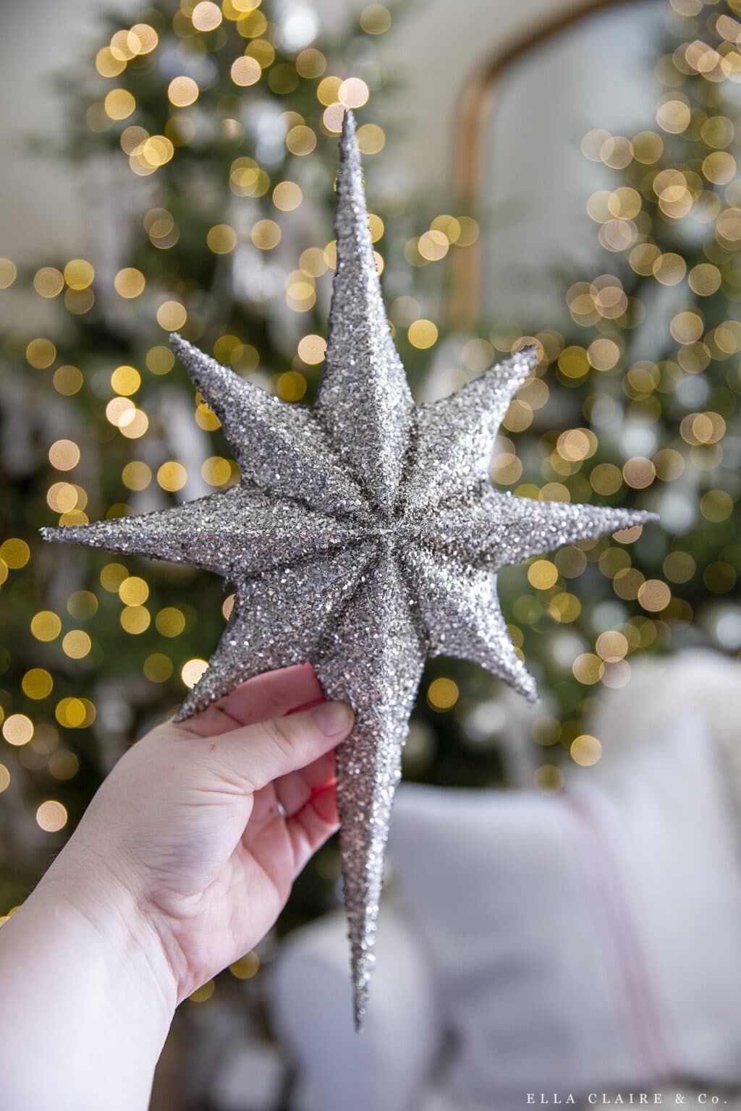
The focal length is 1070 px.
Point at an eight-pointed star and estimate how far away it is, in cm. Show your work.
Location: (357, 539)
Opposite edges: (350, 112), (357, 1019)
Span in the image = √((357 - 350)² + (1019 - 112)²) = 907 px
Real span ≈ 33.0 cm
Distance = focal length × real span / span in the image = 1070 × 33.0 / 907 = 38.9 cm
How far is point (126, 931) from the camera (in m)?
0.381
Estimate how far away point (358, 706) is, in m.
0.393
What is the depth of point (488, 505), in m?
0.399
